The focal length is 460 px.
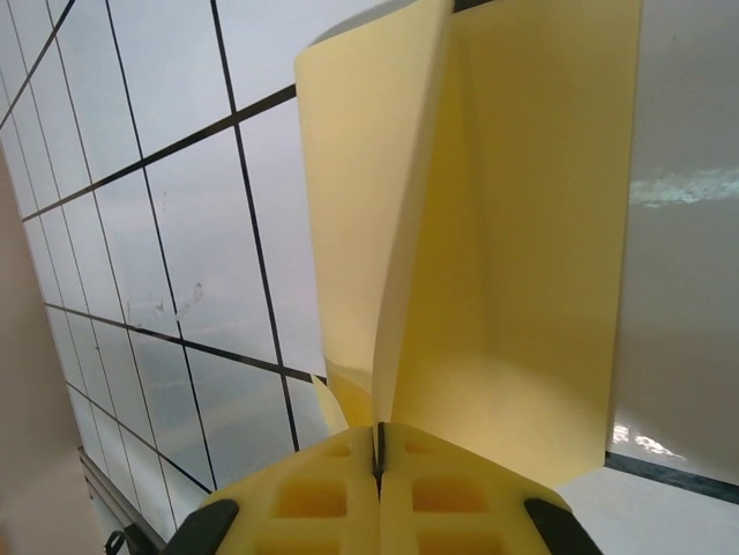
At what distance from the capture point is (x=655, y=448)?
0.300 ft

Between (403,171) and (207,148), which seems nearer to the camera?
(403,171)

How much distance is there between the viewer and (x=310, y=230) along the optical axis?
15.4cm

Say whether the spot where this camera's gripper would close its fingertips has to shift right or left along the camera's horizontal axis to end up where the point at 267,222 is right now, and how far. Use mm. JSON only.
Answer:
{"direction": "left", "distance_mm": 40}

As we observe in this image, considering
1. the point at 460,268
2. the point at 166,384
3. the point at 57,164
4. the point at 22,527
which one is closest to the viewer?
the point at 460,268

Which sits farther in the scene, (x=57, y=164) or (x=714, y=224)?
(x=57, y=164)

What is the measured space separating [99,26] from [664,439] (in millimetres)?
304

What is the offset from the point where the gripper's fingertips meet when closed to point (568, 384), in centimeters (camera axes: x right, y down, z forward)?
(4.2, -1.2, 0.8)

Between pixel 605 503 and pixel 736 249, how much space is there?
0.062m

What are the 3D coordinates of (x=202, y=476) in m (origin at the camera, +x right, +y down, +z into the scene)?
(-0.106, 0.123, 0.287)

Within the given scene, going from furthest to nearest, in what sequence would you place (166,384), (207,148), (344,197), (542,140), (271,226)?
(166,384) > (207,148) > (271,226) > (344,197) > (542,140)

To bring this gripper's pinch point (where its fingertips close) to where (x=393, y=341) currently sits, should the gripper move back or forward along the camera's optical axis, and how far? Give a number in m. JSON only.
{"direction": "forward", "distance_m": 0.043}

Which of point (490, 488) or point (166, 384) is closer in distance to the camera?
point (490, 488)

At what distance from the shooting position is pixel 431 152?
11.2 centimetres

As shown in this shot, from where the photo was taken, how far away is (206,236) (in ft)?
0.685

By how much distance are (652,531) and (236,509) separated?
3.46 inches

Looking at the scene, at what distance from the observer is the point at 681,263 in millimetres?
81

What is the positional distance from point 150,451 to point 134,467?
0.244ft

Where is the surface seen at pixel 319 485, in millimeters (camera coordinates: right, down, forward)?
(-8, 31, 70)

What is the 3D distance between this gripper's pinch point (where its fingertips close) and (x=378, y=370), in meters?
0.051

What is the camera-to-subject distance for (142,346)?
1.028 ft

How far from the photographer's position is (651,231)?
0.083 metres

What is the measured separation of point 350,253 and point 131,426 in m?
0.346

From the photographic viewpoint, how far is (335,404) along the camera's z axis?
165 millimetres

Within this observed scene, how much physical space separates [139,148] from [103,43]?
0.062 meters

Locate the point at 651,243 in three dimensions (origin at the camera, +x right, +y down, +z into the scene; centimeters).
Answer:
(5.2, -0.7, 8.4)

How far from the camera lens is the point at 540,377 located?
105mm
